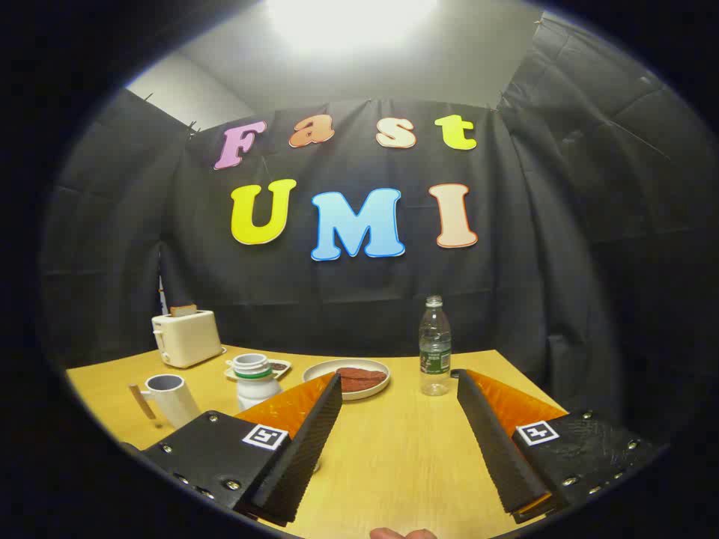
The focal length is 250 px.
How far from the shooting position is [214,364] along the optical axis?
23.36 inches

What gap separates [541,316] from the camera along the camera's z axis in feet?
2.195

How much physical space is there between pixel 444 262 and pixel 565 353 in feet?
1.944

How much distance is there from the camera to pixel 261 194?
97.5cm

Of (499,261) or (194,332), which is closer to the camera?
(194,332)

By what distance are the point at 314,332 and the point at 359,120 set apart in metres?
1.074

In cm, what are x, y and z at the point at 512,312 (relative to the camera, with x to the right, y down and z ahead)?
(54.3, 17.6, 74.4)

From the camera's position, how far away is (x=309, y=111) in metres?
1.007

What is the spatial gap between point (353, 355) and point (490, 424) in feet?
2.718

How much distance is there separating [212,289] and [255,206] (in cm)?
45.7

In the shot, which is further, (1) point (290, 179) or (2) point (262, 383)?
(1) point (290, 179)

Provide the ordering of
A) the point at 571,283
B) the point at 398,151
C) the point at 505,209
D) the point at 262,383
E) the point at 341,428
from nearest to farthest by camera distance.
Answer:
1. the point at 262,383
2. the point at 341,428
3. the point at 571,283
4. the point at 505,209
5. the point at 398,151

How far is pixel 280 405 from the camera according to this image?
0.099 m

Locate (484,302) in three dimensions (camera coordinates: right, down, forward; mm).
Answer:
(448, 134, 794)

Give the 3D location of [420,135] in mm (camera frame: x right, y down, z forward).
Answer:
(238, -678, 904)

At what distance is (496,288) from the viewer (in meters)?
0.795

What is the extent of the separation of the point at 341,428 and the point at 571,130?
48.70 inches

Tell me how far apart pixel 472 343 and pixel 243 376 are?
81.2 cm

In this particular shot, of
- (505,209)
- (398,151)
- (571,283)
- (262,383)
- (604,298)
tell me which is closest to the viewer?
(262,383)

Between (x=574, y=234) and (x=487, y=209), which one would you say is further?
(x=487, y=209)

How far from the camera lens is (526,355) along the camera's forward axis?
2.223 ft

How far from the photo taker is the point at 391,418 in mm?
343

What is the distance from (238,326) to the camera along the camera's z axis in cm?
92.7
